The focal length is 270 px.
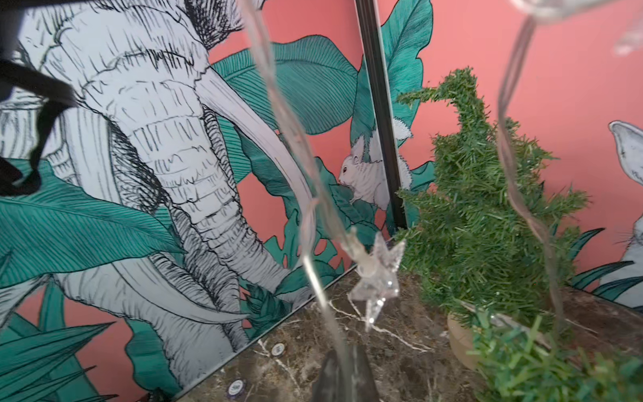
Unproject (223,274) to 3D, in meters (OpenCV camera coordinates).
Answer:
(-0.210, 0.150, 0.597)

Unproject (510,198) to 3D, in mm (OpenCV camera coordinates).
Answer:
(197, -2, 266)

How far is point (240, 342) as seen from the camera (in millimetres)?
653

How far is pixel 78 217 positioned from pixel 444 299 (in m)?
0.568

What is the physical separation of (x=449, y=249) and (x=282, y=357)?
0.393 metres

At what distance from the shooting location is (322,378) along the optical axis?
75 millimetres

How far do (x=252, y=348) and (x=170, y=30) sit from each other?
0.581m

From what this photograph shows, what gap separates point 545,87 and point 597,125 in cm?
9.5

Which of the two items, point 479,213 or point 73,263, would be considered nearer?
point 479,213

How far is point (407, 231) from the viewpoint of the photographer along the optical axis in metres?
0.393

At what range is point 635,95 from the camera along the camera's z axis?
352mm

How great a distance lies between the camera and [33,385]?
471 millimetres

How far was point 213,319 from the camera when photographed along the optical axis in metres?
0.607

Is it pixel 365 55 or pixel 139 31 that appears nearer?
pixel 139 31

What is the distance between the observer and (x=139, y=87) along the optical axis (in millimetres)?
462

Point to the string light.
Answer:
(276,98)

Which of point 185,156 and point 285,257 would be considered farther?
point 285,257

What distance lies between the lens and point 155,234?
0.516 meters
